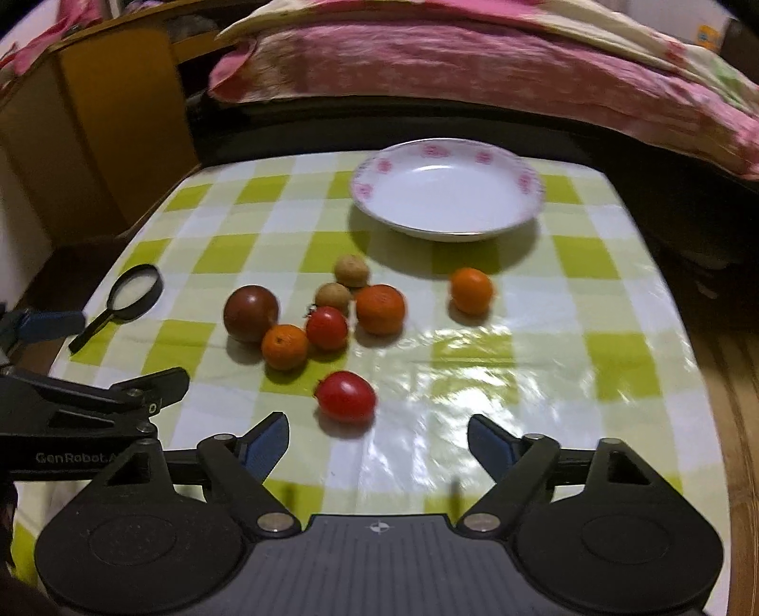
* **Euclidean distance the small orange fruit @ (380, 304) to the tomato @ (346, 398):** 3 inches
